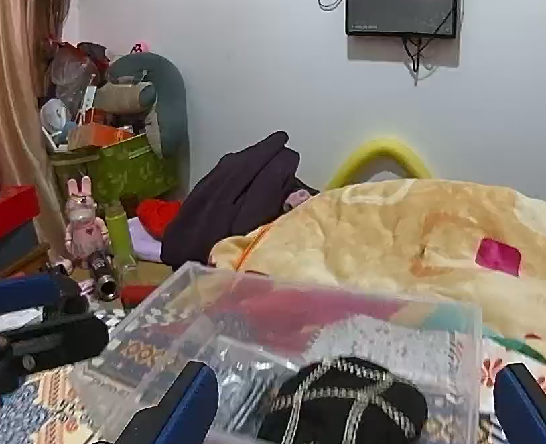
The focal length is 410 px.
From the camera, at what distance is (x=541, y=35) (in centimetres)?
113.3

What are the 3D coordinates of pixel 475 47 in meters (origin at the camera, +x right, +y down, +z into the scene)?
(0.690, -0.649, 1.264)

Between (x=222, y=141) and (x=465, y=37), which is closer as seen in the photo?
(x=465, y=37)

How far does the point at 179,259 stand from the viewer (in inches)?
37.72

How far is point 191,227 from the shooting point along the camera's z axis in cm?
95.8

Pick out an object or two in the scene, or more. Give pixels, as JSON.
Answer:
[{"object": "clear plastic bin", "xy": [453, 356]}]

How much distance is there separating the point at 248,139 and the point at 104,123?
0.66 meters

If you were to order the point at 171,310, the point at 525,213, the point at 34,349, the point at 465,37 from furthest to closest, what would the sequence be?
the point at 465,37
the point at 525,213
the point at 171,310
the point at 34,349

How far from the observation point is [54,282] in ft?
0.71

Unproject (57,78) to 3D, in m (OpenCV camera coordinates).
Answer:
(-1.128, -0.744, 1.835)

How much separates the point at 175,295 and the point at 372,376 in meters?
0.18

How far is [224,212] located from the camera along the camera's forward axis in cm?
94.1

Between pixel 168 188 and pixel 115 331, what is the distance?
5.508ft

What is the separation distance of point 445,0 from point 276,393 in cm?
138.6

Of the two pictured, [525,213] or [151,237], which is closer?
[525,213]

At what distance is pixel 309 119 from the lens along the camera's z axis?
165.0cm

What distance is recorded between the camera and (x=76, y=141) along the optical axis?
5.173 ft

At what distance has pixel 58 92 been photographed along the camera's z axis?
1846 millimetres
